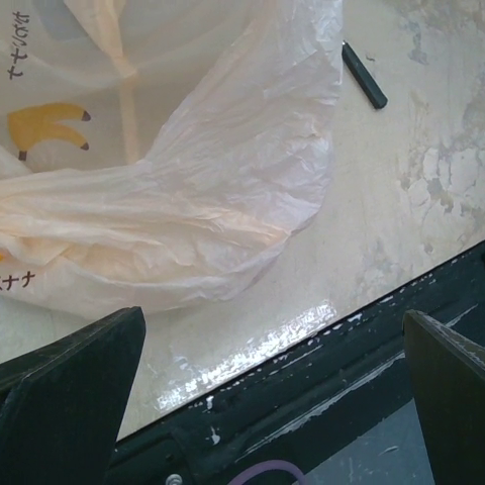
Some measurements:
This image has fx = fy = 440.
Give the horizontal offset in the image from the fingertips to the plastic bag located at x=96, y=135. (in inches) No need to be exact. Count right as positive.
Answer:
-6
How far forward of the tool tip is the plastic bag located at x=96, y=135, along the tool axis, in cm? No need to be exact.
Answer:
23
